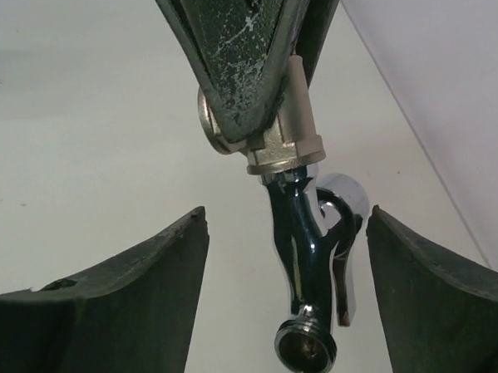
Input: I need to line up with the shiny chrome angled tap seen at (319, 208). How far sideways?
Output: Right 10 mm.
